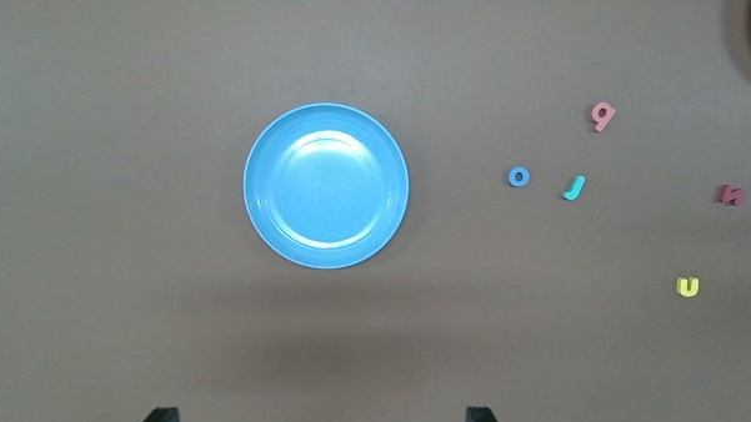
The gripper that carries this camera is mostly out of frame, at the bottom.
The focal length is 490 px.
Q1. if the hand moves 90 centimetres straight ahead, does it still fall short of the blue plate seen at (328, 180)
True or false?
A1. false

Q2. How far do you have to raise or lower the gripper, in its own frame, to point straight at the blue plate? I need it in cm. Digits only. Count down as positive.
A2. -9.1

